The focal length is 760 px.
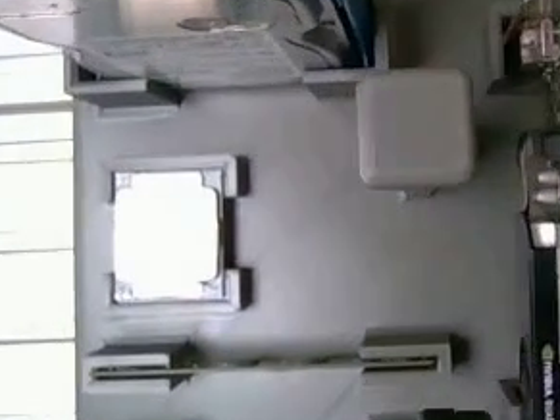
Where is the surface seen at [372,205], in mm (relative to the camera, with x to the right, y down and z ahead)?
(40, -2, 319)

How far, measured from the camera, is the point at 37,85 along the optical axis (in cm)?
35.6

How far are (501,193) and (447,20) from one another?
0.08 m

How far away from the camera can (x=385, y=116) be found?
18.2 cm

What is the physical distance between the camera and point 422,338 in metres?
0.31

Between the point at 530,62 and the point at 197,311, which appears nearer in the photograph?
the point at 530,62

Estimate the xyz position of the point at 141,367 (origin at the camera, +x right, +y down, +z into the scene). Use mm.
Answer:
(-53, 61, 314)

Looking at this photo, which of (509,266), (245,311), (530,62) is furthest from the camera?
(245,311)

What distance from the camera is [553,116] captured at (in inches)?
9.58

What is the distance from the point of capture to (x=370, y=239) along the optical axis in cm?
32.0

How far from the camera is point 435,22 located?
0.32 m

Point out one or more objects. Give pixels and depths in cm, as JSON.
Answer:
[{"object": "grey block", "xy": [416, 128], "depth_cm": 18.0}, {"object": "processor chip", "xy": [170, 237], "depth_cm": 32.2}]

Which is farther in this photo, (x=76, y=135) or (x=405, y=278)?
(x=76, y=135)

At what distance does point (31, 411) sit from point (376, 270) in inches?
6.39

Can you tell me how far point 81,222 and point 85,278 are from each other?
0.078ft

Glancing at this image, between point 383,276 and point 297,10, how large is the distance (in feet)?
0.47

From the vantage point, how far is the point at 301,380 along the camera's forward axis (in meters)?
0.33

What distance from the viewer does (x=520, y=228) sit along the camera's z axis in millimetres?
256
